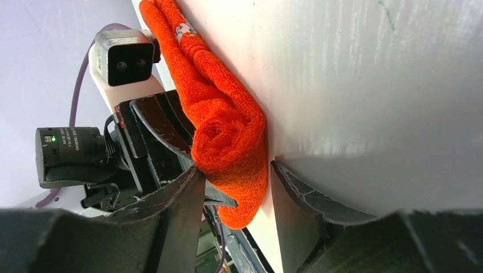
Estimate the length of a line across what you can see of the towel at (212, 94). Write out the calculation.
Physical span ≈ 15.0 cm
Opposite edges: (187, 21), (255, 213)
Span in the image = sqrt((255 - 187)^2 + (213 - 21)^2) = 204 px
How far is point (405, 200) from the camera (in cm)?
7.0
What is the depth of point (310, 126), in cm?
10.0
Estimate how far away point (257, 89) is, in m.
0.131
